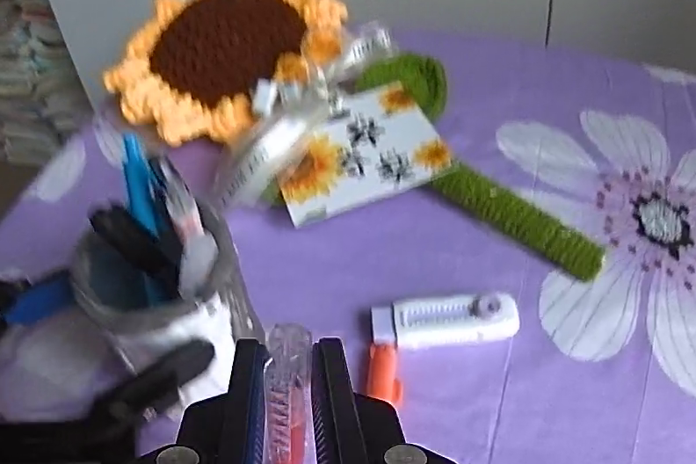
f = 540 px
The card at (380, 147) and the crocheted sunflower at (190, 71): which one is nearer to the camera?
the card

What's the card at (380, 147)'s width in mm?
about 104mm

